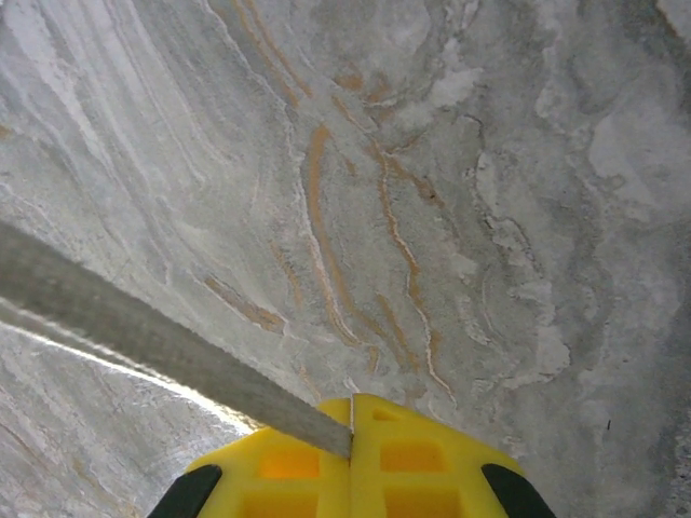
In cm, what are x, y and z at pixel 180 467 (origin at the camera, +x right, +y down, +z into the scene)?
(-5.8, 7.2, 14.5)

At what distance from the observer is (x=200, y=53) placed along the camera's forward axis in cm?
8.8

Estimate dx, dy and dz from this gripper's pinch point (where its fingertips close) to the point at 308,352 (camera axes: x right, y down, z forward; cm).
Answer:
(-1.1, -1.1, 1.7)

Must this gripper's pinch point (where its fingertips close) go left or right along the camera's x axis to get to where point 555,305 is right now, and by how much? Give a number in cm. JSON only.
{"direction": "right", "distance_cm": 4.3}

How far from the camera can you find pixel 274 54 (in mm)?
84

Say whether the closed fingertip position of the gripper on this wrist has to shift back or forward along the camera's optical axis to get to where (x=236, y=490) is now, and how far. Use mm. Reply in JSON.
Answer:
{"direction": "back", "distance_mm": 35}

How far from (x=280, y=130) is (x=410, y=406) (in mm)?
75

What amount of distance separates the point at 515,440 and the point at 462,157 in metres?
0.072

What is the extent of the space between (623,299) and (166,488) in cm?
15.8

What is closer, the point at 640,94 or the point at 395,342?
the point at 640,94

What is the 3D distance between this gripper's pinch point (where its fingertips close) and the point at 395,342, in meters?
0.021

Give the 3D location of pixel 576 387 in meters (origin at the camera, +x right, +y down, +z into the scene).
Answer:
(0.052, 0.029, 0.095)

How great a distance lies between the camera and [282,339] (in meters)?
0.111

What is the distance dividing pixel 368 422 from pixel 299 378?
4.1 centimetres

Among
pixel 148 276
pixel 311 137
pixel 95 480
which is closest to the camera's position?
pixel 311 137

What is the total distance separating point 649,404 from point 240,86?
113mm

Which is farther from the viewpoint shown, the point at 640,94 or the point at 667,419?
the point at 667,419

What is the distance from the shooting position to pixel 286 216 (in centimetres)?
9.7

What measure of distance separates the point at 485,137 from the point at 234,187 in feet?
0.182

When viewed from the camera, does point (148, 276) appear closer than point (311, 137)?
No

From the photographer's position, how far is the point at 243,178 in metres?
0.096

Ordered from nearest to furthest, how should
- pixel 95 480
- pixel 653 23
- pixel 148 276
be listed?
pixel 653 23 → pixel 148 276 → pixel 95 480

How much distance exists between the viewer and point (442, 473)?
61 millimetres

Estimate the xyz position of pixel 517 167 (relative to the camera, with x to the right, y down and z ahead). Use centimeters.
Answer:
(3.3, -1.8, 8.1)

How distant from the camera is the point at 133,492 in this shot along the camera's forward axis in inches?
6.24

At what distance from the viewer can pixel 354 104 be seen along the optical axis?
8.4 centimetres

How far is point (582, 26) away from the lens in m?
0.070
